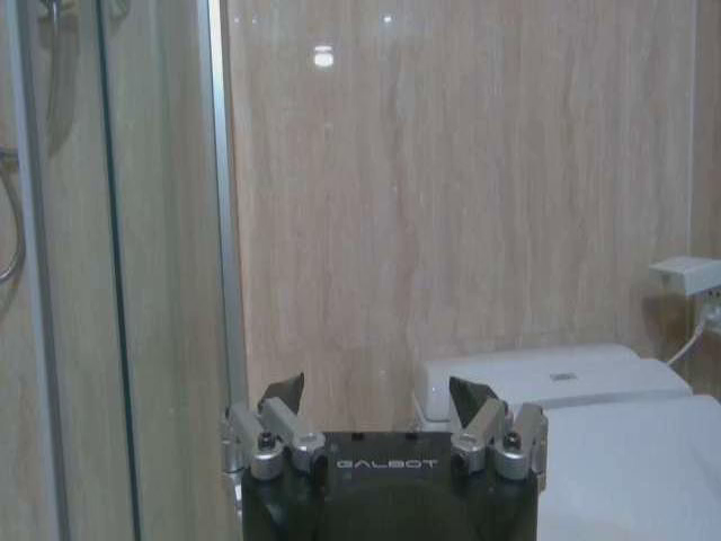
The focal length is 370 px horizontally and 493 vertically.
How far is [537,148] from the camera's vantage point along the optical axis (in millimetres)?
819

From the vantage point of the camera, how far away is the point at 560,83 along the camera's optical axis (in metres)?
0.814

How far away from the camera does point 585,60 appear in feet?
2.673

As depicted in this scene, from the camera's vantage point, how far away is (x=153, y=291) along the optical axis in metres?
0.729

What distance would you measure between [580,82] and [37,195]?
0.961 metres

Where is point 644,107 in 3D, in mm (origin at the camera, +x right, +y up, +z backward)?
(645, 290, -833)

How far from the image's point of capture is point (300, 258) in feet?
2.617

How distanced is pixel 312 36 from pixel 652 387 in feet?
2.666

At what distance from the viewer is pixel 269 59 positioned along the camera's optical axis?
0.769 m

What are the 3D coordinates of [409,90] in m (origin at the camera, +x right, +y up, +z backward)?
(0.099, 0.301, -0.793)

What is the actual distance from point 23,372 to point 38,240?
0.644 metres

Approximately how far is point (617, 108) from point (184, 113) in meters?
0.949

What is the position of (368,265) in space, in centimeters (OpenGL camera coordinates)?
(1.1, 1.8, -80.9)

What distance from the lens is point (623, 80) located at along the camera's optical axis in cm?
82.4

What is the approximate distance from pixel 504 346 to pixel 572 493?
0.326 meters

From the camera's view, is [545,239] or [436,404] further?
[545,239]

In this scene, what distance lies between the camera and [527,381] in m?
0.649

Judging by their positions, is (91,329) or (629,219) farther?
(629,219)

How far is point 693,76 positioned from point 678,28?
89 millimetres

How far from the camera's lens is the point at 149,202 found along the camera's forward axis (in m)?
0.753

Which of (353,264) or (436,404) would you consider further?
(353,264)
